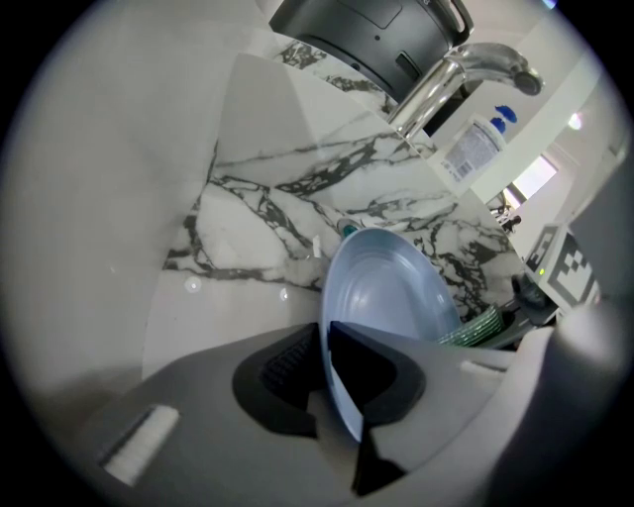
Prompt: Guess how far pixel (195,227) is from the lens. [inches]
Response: 4.1 in

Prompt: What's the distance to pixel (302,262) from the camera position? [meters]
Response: 0.140 m

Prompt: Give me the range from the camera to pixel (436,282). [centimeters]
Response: 19.9 cm

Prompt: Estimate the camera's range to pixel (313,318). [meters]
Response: 0.117 m

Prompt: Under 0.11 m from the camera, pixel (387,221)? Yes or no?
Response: No

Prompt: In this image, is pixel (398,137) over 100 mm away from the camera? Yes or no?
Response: Yes

